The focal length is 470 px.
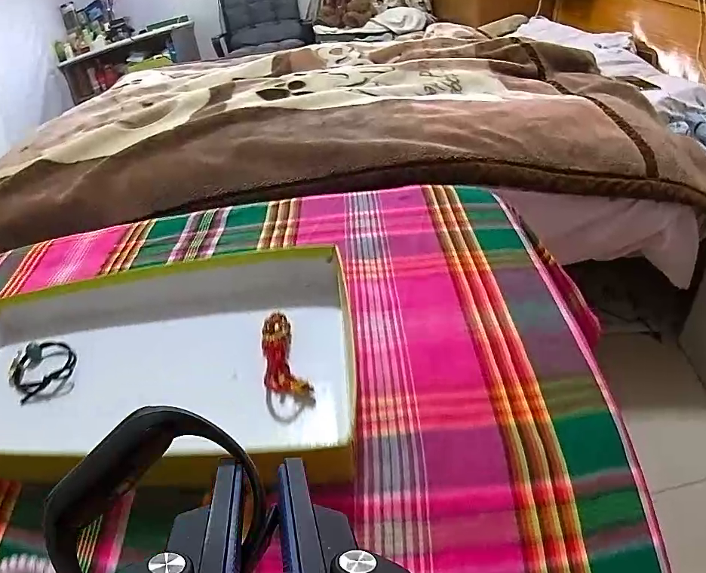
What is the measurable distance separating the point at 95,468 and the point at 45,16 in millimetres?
2989

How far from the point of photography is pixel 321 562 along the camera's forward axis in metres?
0.071

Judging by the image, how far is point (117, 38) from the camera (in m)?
2.233

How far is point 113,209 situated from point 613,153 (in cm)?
87.1

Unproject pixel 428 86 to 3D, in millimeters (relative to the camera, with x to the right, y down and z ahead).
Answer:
(193, -472, 1019)

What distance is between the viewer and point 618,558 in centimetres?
15.5

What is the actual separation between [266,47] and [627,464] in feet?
8.256

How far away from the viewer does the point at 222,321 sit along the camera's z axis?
0.295 meters

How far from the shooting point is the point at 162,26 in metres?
2.376

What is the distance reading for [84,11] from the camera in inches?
87.52

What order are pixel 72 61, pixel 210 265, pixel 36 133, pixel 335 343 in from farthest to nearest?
pixel 72 61, pixel 36 133, pixel 210 265, pixel 335 343

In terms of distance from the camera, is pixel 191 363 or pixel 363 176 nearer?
pixel 191 363

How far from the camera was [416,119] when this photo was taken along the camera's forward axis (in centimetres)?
80.2

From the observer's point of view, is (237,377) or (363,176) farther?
(363,176)

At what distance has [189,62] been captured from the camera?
2432 millimetres

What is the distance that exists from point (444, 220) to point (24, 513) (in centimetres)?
36.5

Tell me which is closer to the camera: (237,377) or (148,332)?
(237,377)

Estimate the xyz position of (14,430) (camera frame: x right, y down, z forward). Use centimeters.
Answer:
(-20.9, 8.5, 22.3)

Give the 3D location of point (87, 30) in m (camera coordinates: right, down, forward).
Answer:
(-1.485, -1.662, 2.201)

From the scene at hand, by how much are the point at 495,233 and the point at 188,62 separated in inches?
104.25

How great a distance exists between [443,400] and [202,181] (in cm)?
60.8

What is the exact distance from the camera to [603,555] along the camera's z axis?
0.517ft

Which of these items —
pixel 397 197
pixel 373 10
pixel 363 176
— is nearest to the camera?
pixel 397 197
